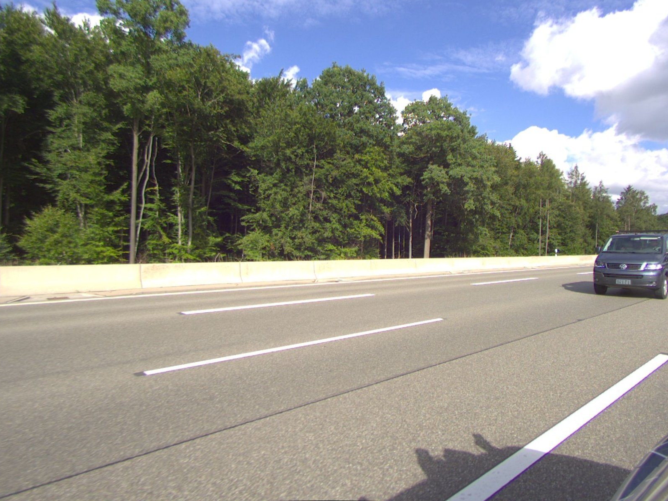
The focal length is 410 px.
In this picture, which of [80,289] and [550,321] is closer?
[550,321]

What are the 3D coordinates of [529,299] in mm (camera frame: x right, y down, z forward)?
(5518, 1330, 11771)

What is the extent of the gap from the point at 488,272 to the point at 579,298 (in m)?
11.6

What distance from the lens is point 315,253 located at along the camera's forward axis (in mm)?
47188

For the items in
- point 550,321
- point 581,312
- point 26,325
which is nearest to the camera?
point 26,325

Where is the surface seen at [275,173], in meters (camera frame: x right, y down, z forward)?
(-6.31, -8.00, 44.93)

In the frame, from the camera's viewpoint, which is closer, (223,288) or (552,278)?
(223,288)

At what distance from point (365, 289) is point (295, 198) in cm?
3165

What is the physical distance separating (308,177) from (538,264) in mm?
24552

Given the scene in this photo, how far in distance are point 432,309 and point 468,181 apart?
52955 millimetres

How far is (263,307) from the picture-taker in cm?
986

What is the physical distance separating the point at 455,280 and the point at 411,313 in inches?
383

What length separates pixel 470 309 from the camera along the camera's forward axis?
9.86 metres

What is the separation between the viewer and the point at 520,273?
23198 millimetres

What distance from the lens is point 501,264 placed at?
28133 millimetres

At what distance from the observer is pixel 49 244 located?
2919 cm

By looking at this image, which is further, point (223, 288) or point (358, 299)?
point (223, 288)

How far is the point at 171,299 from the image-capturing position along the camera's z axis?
11144 millimetres

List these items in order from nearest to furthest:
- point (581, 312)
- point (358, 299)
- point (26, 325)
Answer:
point (26, 325)
point (581, 312)
point (358, 299)

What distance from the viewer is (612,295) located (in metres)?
13.0

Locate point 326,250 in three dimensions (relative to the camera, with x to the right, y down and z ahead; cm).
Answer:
(-83, 3, 4883)

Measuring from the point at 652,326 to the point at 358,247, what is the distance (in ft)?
145

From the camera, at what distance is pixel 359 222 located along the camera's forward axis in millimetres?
49303
